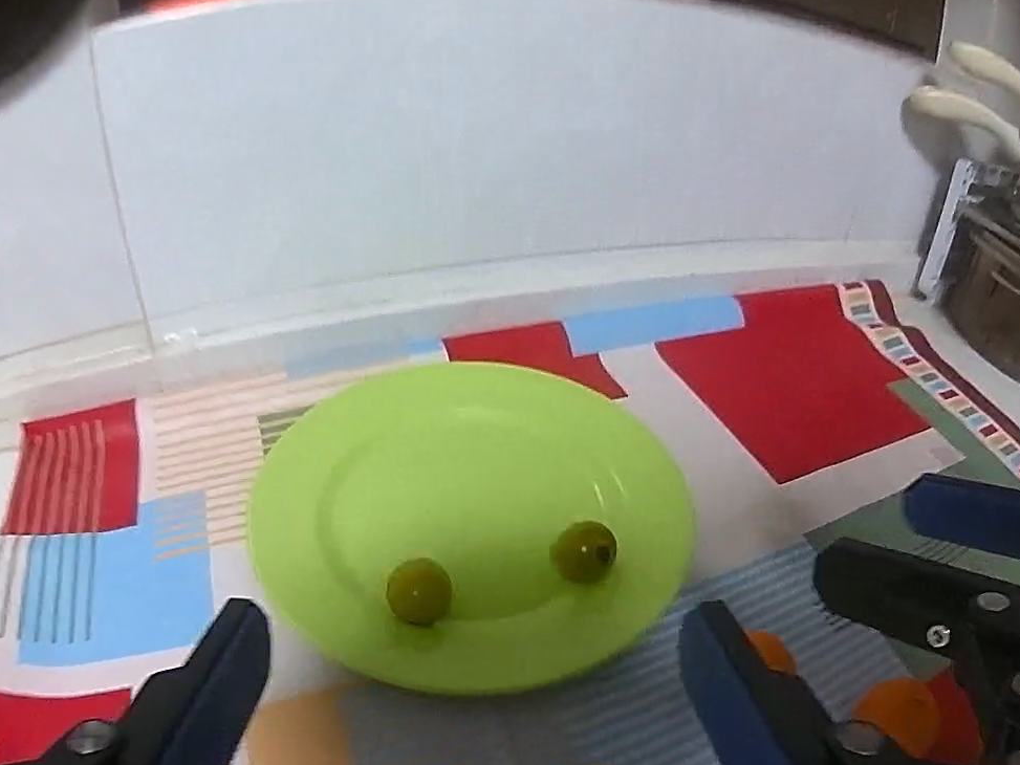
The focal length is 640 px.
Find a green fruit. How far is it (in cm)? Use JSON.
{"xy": [584, 552], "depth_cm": 27.8}
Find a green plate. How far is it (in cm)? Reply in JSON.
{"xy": [468, 467], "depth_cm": 34.8}
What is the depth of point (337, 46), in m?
0.301
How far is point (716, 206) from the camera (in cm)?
45.1
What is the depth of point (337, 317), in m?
0.400
